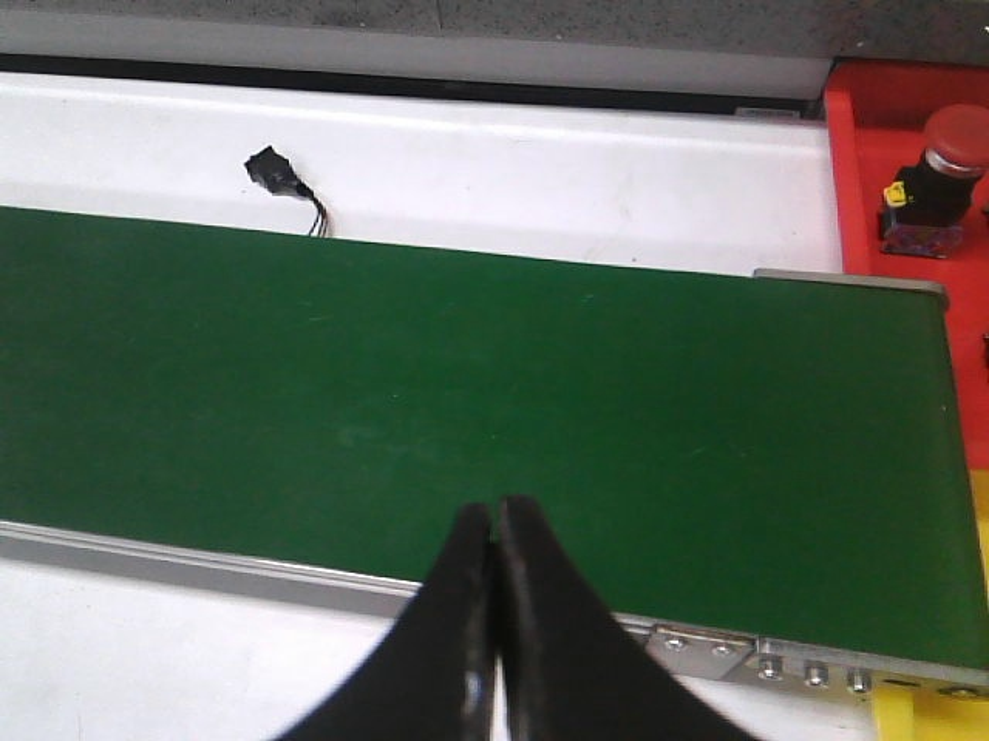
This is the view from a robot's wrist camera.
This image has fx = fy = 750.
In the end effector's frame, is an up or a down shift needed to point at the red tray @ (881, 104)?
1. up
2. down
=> 1.
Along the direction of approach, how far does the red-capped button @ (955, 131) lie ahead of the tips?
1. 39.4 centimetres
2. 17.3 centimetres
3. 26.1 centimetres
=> 3.
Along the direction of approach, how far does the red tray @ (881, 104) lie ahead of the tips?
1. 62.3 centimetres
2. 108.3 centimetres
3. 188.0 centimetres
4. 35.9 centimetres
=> 4.
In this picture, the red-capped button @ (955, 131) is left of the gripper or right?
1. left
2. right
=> 2.
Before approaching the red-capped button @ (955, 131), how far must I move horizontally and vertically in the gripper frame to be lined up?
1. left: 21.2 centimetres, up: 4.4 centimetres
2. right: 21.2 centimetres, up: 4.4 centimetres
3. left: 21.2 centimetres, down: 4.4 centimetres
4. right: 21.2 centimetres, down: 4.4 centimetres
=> 2.
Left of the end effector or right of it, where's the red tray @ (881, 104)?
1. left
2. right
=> 2.
